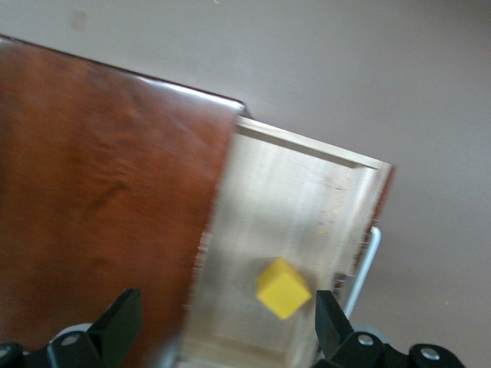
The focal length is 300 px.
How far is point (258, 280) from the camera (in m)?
0.413
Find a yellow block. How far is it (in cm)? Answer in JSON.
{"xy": [284, 291], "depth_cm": 36.2}
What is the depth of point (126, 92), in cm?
29.8
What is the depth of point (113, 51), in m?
0.494
